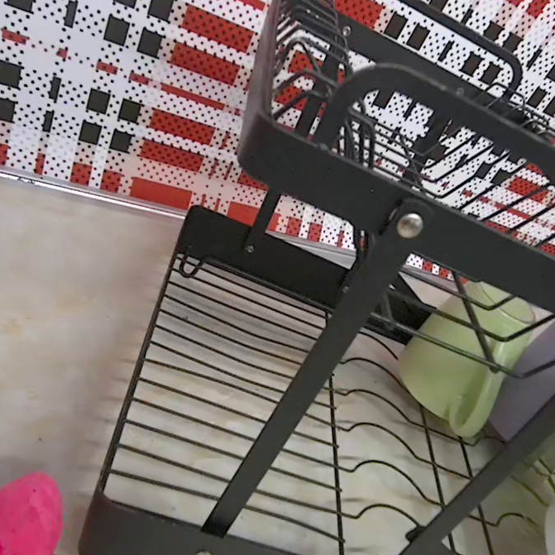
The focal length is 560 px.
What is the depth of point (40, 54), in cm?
49.7
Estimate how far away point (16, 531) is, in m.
0.23
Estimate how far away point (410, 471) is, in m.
0.44
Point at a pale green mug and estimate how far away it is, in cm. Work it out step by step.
Position in the image: (450, 380)
Opposite edges: (420, 328), (504, 375)
Size in pixels = √((504 − 420)² + (375 − 328)²) = 96 px
Actual size ≈ 8.1 cm
Depth = focal length × actual size / size in pixels = 560 × 8.1 / 96 = 47.2 cm
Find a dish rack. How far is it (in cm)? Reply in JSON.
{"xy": [339, 495], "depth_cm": 39.4}
